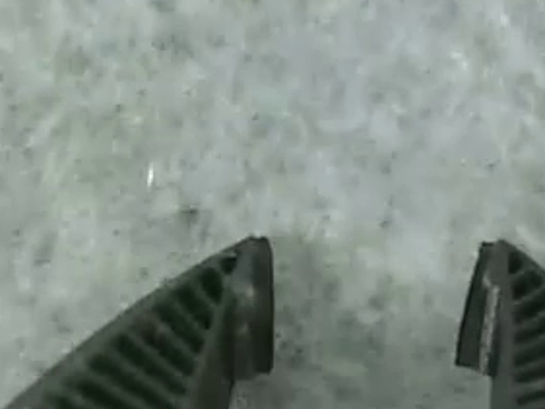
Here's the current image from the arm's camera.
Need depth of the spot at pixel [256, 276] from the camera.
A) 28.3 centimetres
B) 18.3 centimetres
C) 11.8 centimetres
C) 11.8 centimetres
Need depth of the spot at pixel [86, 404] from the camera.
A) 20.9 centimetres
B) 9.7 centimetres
B) 9.7 centimetres
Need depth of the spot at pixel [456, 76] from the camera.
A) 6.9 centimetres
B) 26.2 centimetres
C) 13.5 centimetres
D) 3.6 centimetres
C) 13.5 centimetres
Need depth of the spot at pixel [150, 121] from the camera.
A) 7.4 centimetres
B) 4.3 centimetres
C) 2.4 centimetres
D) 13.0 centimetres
D) 13.0 centimetres
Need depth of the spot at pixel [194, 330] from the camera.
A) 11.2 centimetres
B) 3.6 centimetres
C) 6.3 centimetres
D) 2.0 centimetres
A) 11.2 centimetres
